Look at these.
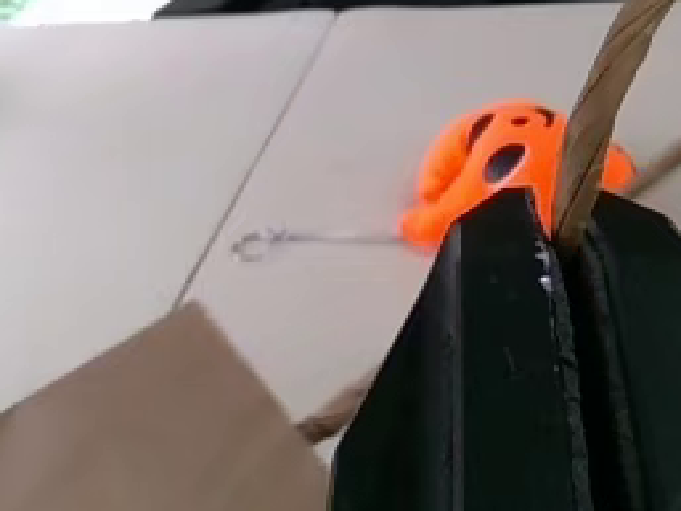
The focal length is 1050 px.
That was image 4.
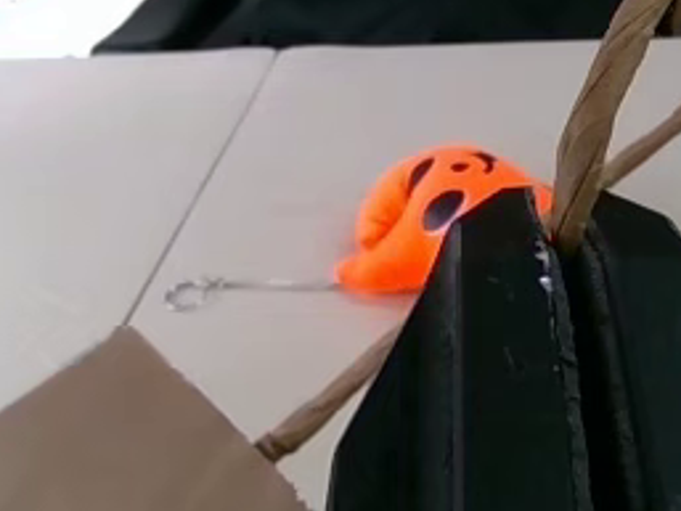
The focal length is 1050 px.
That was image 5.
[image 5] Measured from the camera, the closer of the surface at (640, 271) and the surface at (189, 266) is the surface at (640, 271).
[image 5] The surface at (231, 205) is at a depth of 52.1 cm.
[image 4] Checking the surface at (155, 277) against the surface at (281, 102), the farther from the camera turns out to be the surface at (281, 102).
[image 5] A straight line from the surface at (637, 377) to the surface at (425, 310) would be 1.7 cm long.
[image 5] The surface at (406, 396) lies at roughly 7.1 cm from the camera.
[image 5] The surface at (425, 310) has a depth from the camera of 7.7 cm.
